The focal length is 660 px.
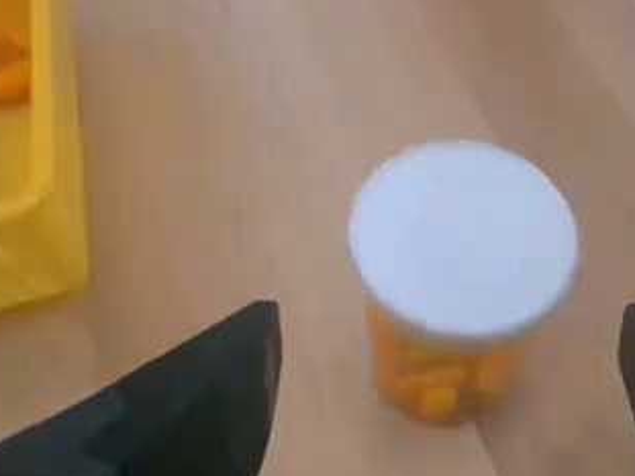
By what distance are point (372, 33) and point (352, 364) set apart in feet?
0.45

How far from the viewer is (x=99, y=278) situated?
0.21 meters

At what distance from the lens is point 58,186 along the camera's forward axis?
0.17 m

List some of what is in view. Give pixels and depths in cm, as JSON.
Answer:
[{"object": "bottle", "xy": [460, 274], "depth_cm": 12.4}]

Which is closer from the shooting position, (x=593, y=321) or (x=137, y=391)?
(x=137, y=391)

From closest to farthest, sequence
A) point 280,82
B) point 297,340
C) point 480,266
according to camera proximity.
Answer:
point 480,266 < point 297,340 < point 280,82

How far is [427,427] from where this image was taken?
0.565 ft

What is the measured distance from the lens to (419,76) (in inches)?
9.54

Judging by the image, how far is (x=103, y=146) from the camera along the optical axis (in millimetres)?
238

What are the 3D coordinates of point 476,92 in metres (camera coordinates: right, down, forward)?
(0.058, -0.053, 0.236)

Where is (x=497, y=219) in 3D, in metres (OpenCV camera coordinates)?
(0.036, -0.004, 0.130)

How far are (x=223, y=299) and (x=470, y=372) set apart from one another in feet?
0.28

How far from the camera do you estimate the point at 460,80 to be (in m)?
0.24

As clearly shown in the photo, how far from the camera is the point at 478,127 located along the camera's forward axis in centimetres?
22.7

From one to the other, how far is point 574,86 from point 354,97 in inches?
3.17

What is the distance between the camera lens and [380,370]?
0.17 m

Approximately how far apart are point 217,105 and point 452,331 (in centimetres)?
15.3

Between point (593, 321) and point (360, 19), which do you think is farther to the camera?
point (360, 19)
